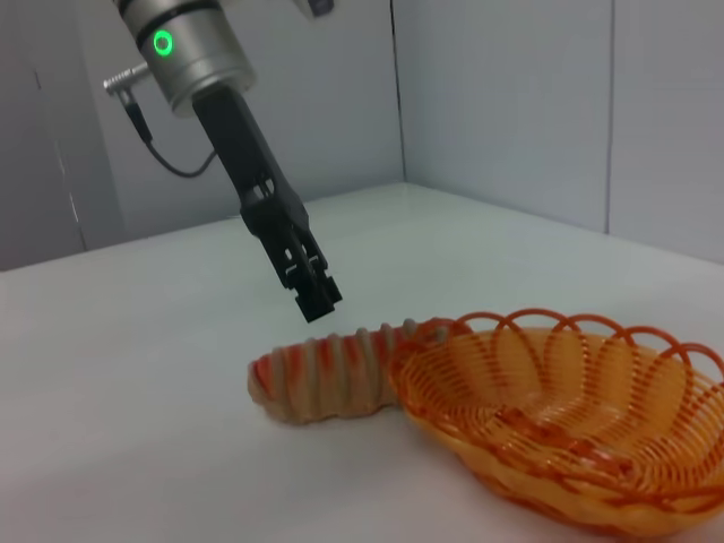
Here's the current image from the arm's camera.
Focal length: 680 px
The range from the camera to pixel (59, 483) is 390 mm.
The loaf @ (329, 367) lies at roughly 403 mm from the camera.
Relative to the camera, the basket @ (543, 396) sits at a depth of 395 mm.
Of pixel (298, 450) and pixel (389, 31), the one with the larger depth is pixel (389, 31).
